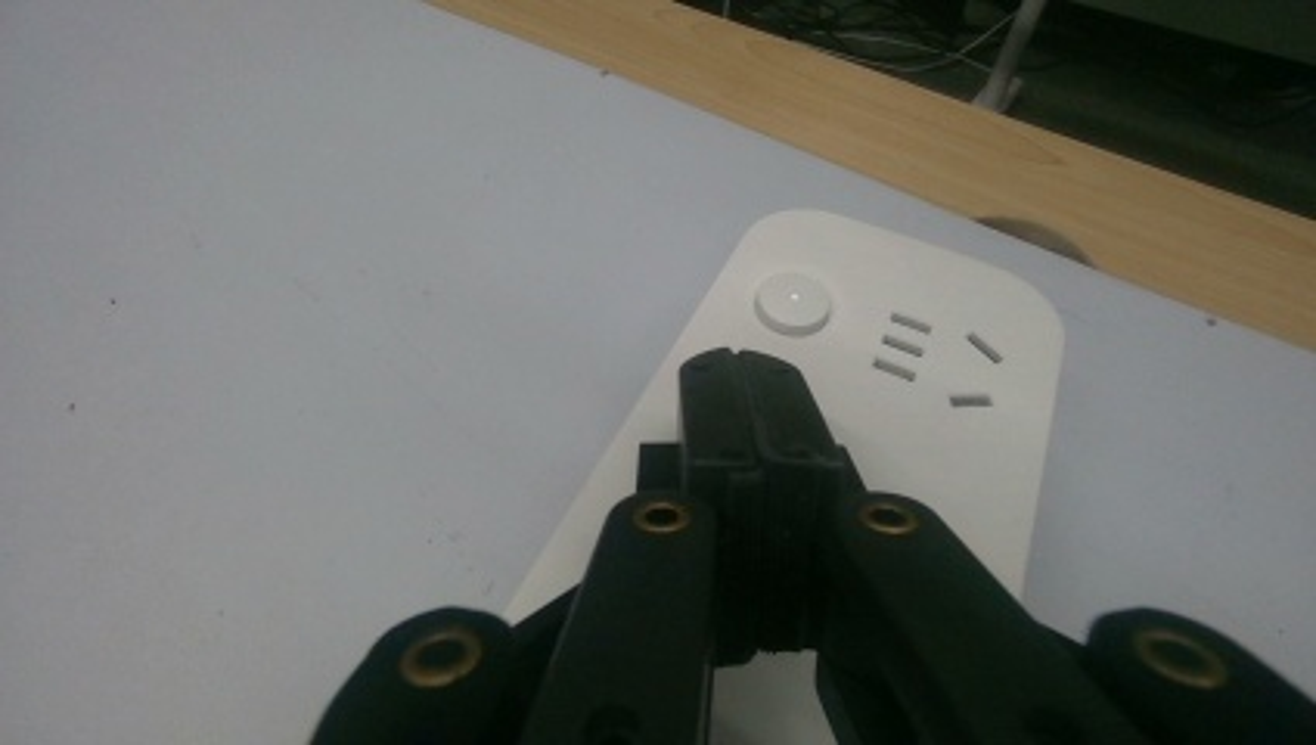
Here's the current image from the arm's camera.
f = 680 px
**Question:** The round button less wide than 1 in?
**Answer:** Yes.

